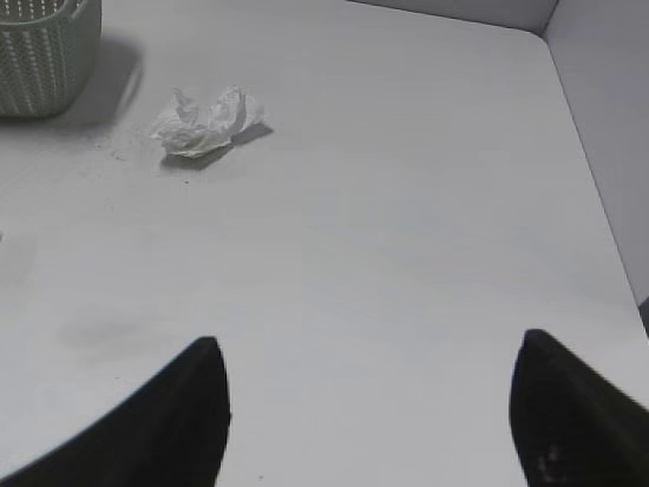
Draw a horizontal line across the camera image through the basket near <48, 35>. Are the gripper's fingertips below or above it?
below
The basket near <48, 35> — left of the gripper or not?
yes
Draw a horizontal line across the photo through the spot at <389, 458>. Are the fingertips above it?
yes
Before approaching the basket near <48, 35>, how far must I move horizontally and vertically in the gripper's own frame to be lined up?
22.0 centimetres left, 4.8 centimetres up
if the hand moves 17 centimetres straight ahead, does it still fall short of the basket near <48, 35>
yes
